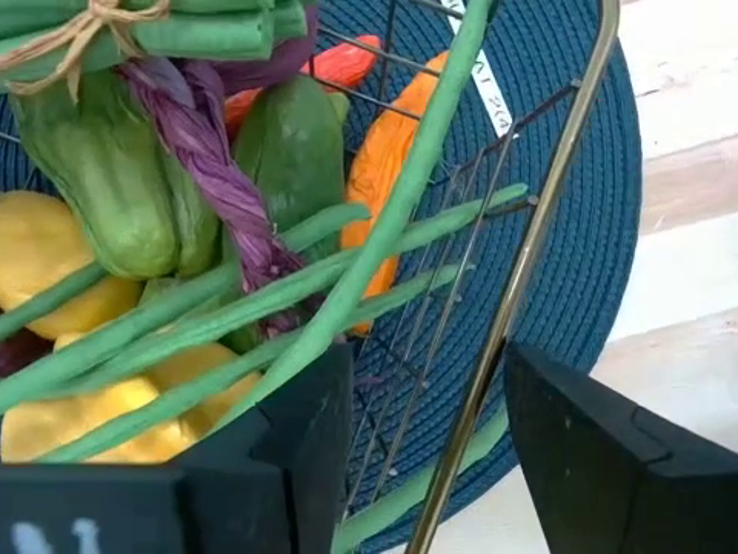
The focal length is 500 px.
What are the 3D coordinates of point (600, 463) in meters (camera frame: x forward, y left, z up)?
(0.068, -0.032, -0.026)

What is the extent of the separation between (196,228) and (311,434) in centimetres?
10.0

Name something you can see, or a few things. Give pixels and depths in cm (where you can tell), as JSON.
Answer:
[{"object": "green cucumber", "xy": [116, 168], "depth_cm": 14.5}, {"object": "green pepper", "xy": [292, 148]}, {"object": "rim wire", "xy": [514, 277]}]

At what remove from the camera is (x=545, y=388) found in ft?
0.277

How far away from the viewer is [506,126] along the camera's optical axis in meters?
0.235

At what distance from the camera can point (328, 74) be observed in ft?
0.730

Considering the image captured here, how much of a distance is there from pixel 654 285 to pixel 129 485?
9.85 inches

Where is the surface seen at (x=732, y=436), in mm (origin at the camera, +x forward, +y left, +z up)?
(229, -171, -75)

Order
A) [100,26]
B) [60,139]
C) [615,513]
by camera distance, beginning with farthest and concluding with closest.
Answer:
[60,139] → [100,26] → [615,513]

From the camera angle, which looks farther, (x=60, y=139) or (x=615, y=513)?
(x=60, y=139)

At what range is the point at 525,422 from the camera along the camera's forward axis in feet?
0.306

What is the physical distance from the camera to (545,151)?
0.768 ft

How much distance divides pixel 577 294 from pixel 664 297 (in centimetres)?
4.3

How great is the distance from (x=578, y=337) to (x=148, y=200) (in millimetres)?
189

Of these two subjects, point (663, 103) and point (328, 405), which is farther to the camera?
point (663, 103)

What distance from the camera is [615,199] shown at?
234 millimetres

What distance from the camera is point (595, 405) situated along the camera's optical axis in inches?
2.94

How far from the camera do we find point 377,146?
0.222 m
